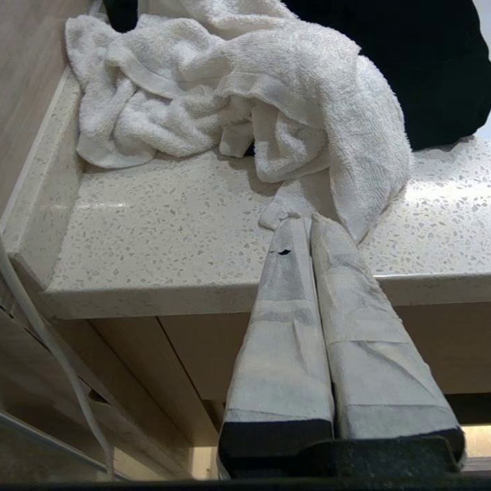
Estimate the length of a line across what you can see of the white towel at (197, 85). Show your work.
Physical span ~ 29.0 cm
Edge pixels: (66, 38), (410, 163)
Span in the image = sqrt((410 - 66)**2 + (163 - 38)**2) = 366 px
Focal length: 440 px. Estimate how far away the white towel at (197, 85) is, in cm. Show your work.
Depth = focal length * physical span / span in the image = 440 * 29.0 / 366 = 34.9 cm
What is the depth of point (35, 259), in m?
0.28
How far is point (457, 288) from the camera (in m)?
0.30
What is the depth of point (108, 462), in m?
0.41
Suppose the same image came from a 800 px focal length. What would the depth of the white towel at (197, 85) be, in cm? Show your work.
Depth = focal length * physical span / span in the image = 800 * 29.0 / 366 = 63.4 cm
